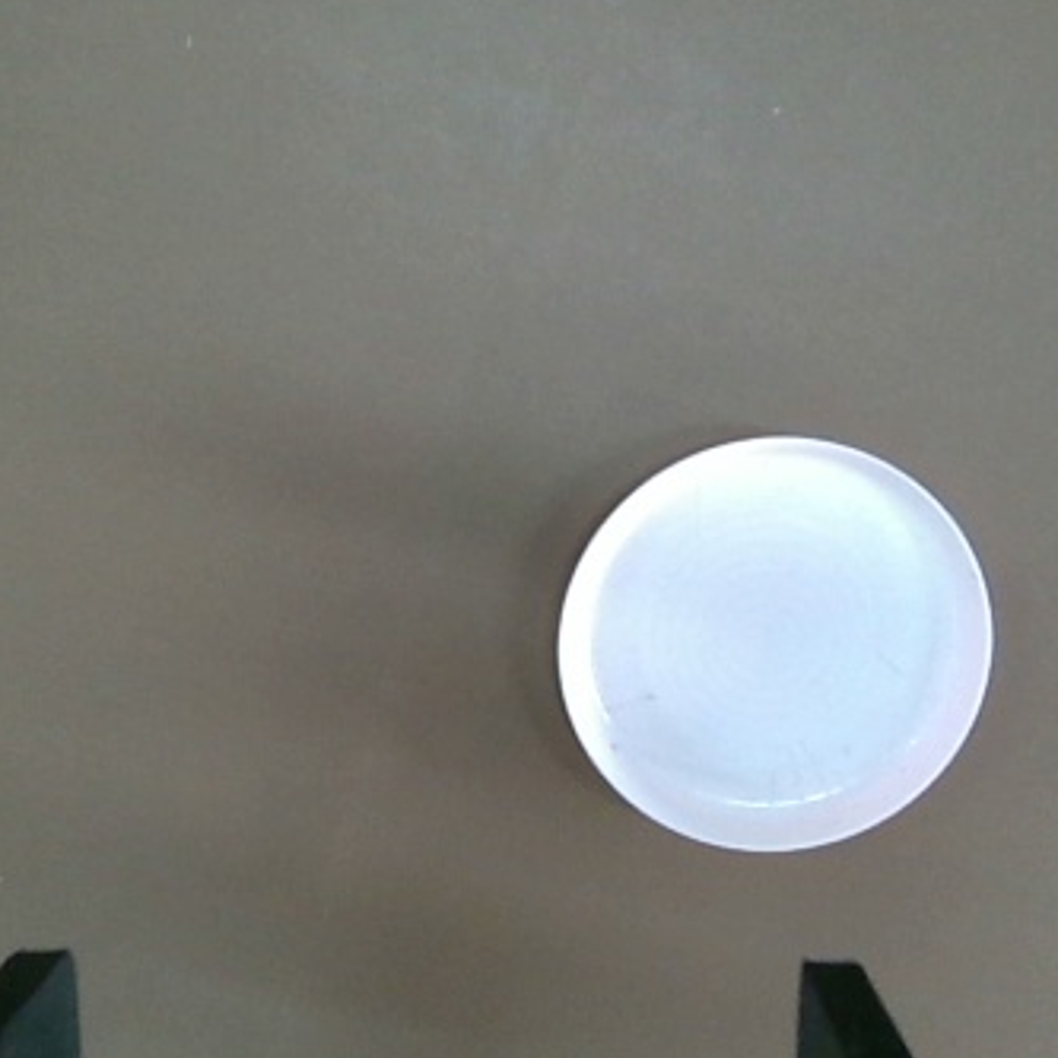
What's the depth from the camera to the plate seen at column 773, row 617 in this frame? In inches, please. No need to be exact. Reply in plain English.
The plate seen at column 773, row 617 sits 21 in from the camera.
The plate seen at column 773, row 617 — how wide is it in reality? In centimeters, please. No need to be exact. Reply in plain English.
The true width of the plate seen at column 773, row 617 is 18 cm.
